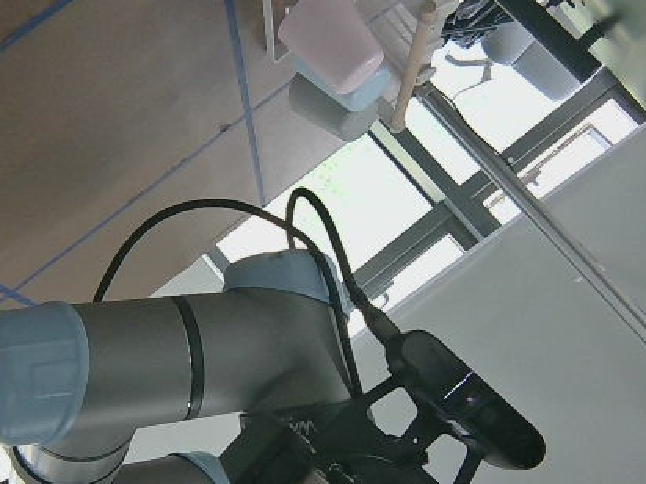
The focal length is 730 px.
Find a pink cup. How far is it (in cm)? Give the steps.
Position in the image: (325, 30)
Edges: (299, 1), (373, 74)
Size in pixels = √((373 - 299)² + (74 - 1)²) = 104 px
Physical size ≈ 9.3 cm
Depth = focal length · physical size / size in pixels = 730 · 9.3 / 104 = 65.3 cm
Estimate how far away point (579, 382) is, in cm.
256.3
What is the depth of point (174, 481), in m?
0.648
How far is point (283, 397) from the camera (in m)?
0.465
